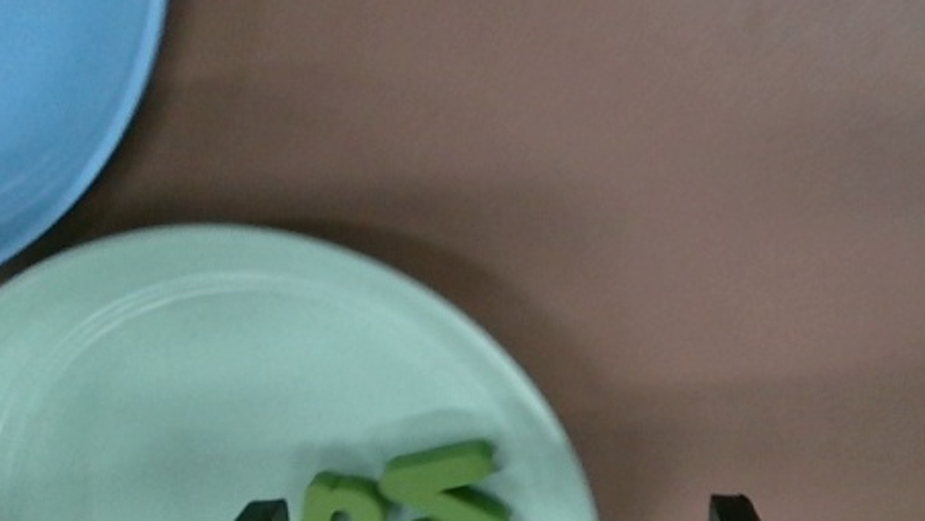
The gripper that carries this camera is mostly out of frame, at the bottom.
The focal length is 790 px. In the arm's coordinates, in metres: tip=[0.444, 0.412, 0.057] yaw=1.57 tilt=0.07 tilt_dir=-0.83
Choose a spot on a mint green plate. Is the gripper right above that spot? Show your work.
Mint green plate: at (162, 379)
Spot straight below the gripper: (520, 423)
Error right in the picture ≈ -0.103 m
Error up in the picture ≈ 0.009 m
Picture right, in the arm's axes = (cos(yaw), sin(yaw)) = (cos(1.57), sin(1.57)) = (0.001, 1.000)
Picture up, in the arm's axes = (-sin(yaw), cos(yaw)) = (-1.000, 0.001)
Move = error right × picture right + error up × picture up = -0.103 × (0.001, 1.000) + 0.009 × (-1.000, 0.001) = (-0.009, -0.103) m
New position = tip + move = (0.444, 0.412) + (-0.009, -0.103) = (0.435, 0.309) m
Length of the move = √((-0.009)² + (-0.103)²) = 0.103 m
Lined up (within 0.02 m)? 0.103 ≥ 0.02, so no
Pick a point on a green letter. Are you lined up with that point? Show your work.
Green letter: at (433, 481)
Spot straight below the gripper: (520, 423)
Error right in the picture ≈ -0.025 m
Error up in the picture ≈ -0.018 m
Picture right, in the arm's axes = (cos(yaw), sin(yaw)) = (cos(1.57), sin(1.57)) = (0.001, 1.000)
Picture up, in the arm's axes = (-sin(yaw), cos(yaw)) = (-1.000, 0.001)
Move = error right × picture right + error up × picture up = -0.025 × (0.001, 1.000) + (-0.018) × (-1.000, 0.001) = (0.018, -0.025) m
New position = tip + move = (0.444, 0.412) + (0.018, -0.025) = (0.462, 0.387) m
Length of the move = √(0.018² + (-0.025)²) = 0.031 m
Lined up (within 0.02 m)? 0.031 ≥ 0.02, so no
